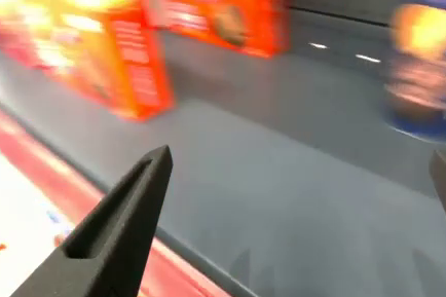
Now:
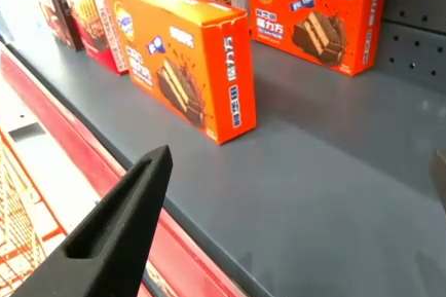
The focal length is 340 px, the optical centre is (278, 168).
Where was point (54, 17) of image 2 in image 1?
out of view
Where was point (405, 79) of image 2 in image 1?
[315, 59]
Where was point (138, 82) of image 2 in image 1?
[59, 75]
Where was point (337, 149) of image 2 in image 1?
[248, 121]
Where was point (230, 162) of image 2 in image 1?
[148, 139]
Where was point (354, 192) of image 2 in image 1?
[259, 154]
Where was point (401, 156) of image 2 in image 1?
[304, 122]
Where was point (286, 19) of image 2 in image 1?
[203, 10]
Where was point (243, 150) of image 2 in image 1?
[161, 128]
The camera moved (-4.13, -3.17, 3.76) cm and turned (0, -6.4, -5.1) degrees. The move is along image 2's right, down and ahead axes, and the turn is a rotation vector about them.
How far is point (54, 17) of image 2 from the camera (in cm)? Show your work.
In image 1: out of view, so can't triangulate
Estimated depth ≈ 44.9 cm
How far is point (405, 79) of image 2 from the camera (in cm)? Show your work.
In image 1: (315, 59)
Lens distortion: small
Without the rotation = (315, 59) rotated by (0, 6.4, 5.1) degrees = (364, 62)
Parallax in x = 364 - 405 = -41 px
Pixels from centre = 364 - 278 = 86 px
Depth = (focal length * move right - pixels from centre * move ahead) / parallax = (340 * (-4.13) - 86 * 3.76) / (-41) = (-1404.2 - 323.36) / (-41) = -1727.56 / (-41) = 42.1 cm
